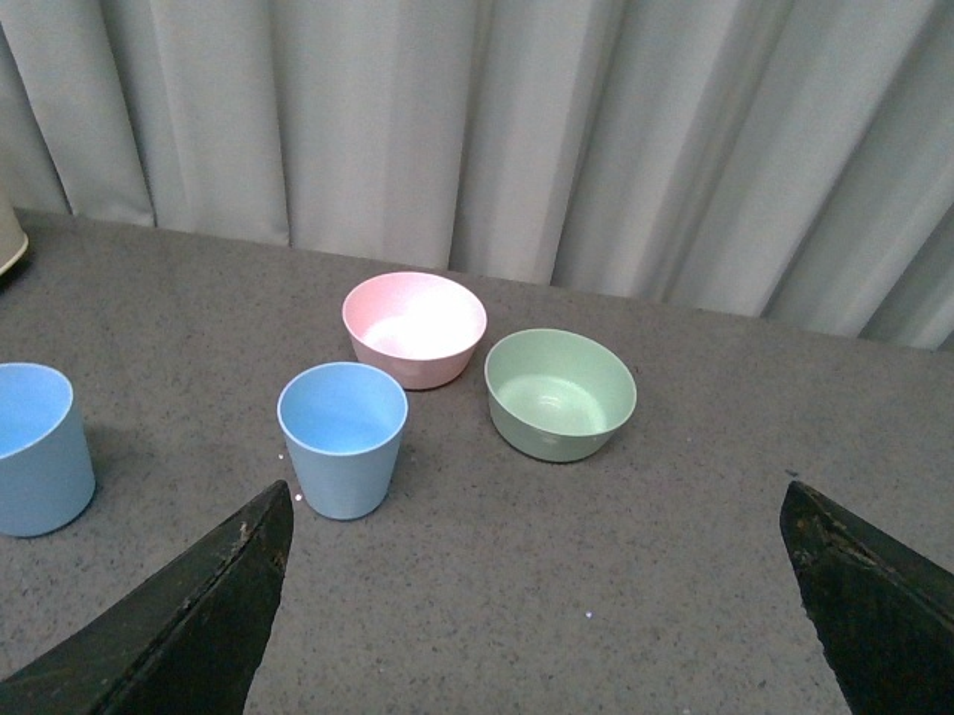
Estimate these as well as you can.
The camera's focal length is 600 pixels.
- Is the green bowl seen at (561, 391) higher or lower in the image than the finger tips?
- higher
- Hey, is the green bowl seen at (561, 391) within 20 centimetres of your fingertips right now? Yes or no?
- no
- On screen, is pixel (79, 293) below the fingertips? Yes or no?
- no
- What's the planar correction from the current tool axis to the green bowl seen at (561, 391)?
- 6.2 centimetres to the right; 20.5 centimetres down
